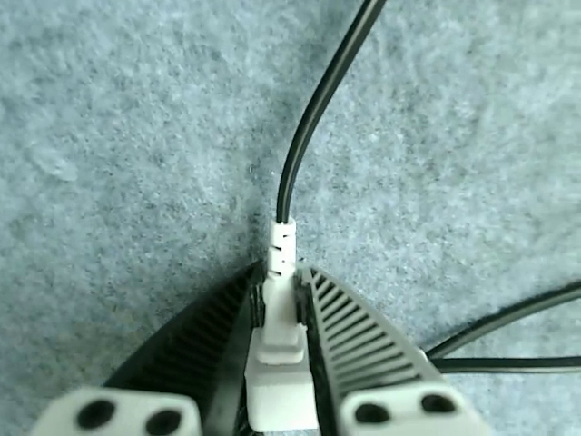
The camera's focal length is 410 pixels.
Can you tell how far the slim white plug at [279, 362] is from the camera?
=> 4.7 inches or so.
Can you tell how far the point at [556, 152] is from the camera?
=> 4.5 inches or so.
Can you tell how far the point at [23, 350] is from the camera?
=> 6.0 inches or so.
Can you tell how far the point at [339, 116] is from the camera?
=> 4.4 inches or so.
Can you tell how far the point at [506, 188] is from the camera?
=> 4.7 inches or so.
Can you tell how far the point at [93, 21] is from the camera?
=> 4.0 inches or so.
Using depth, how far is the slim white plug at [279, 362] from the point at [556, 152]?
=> I get 3.8 inches.
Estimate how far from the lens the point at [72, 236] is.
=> Maybe 5.1 inches.
